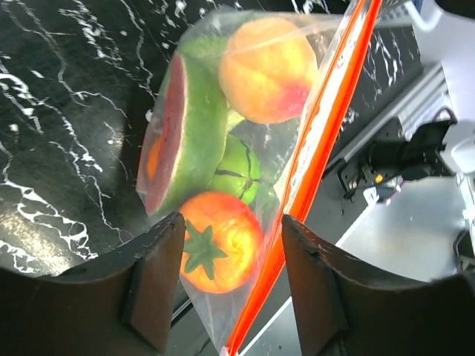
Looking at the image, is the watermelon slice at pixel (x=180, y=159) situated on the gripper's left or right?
Relative to the end effector, the watermelon slice at pixel (x=180, y=159) falls on the left.

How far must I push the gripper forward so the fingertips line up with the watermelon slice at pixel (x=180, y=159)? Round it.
Counting only the direction the gripper points, the watermelon slice at pixel (x=180, y=159) is ahead of the jaw tips by 3 in.

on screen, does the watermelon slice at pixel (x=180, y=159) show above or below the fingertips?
In the picture, the watermelon slice at pixel (x=180, y=159) is above the fingertips.

